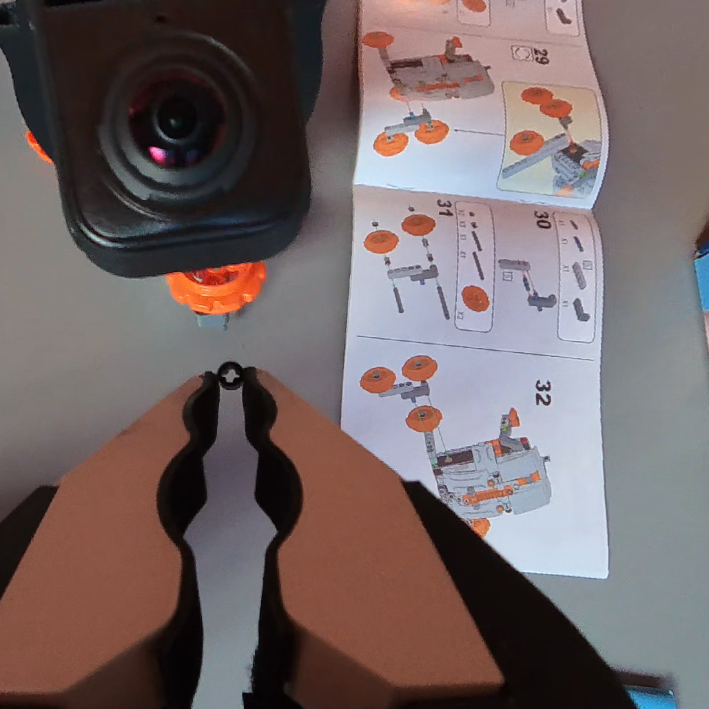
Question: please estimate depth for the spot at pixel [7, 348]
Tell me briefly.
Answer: I'd say 23.2 centimetres.

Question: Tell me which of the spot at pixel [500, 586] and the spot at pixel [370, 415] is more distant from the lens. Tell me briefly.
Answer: The spot at pixel [370, 415], by depth.

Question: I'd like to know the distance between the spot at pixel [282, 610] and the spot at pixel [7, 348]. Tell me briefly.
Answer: My estimate is 22.5 centimetres.

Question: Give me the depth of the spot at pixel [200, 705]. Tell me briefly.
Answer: Its depth is about 20.5 centimetres.

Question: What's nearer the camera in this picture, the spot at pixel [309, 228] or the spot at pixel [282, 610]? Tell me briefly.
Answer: Going with the spot at pixel [282, 610].

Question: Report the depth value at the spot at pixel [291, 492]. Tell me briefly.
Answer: That's 9.4 centimetres.

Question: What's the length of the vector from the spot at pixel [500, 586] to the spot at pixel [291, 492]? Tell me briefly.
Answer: I get 3.5 centimetres.

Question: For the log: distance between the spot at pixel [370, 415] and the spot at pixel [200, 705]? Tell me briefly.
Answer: Just about 14.7 centimetres.

